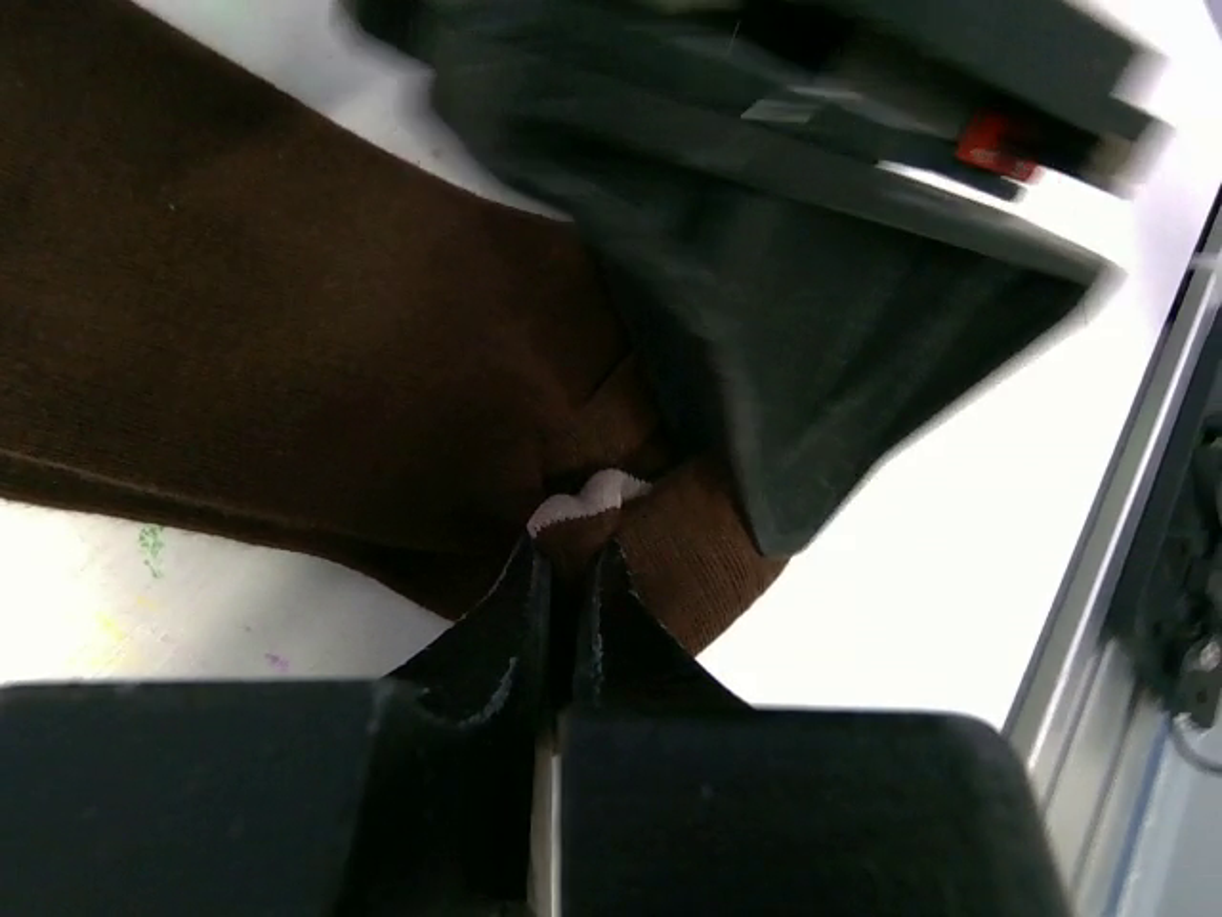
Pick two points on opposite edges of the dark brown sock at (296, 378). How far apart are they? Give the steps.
Actual size ~ 8.0 cm
Edges: (254, 540), (360, 141)
Size in pixels = sqrt((360 - 254)**2 + (540 - 141)**2) = 413 px
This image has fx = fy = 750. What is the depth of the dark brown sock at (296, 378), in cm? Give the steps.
Distance = focal length * actual size / size in pixels = 750 * 8.0 / 413 = 14.5 cm
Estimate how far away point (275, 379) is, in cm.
13.4
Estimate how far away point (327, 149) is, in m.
0.144
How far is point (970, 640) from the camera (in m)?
0.234
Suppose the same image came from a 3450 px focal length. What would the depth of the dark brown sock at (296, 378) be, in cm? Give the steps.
Distance = focal length * actual size / size in pixels = 3450 * 8.0 / 413 = 66.8 cm
